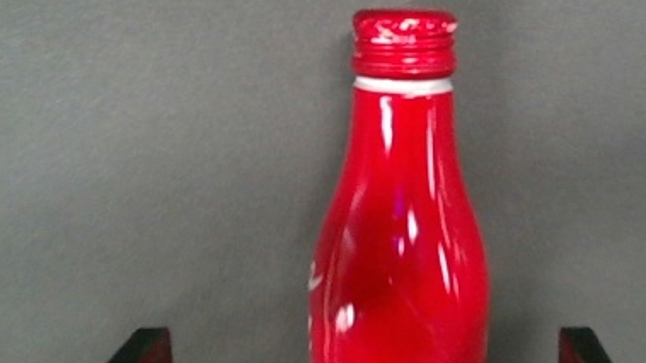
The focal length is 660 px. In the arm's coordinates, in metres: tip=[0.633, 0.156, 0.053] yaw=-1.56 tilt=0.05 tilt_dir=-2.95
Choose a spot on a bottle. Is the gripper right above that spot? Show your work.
Bottle: at (397, 275)
Where the gripper would land: (361, 317)
Gap right in the picture ≈ 0.009 m
Gap up in the picture ≈ 0.011 m
Picture right, in the arm's axes = (cos(yaw), sin(yaw)) = (cos(-1.56), sin(-1.56)) = (0.011, -1.000)
Picture up, in the arm's axes = (-sin(yaw), cos(yaw)) = (1.000, 0.011)
Move = gap right · picture right + gap up · picture up = 0.009 · (0.011, -1.000) + 0.011 · (1.000, 0.011) = (0.011, -0.009) m
Goal = tip + move = (0.633, 0.156) + (0.011, -0.009) = (0.644, 0.147) m
Length of the move = √(0.011² + (-0.009)²) = 0.014 m
Lined up (within 0.02 m)? 0.014 < 0.02, so yes
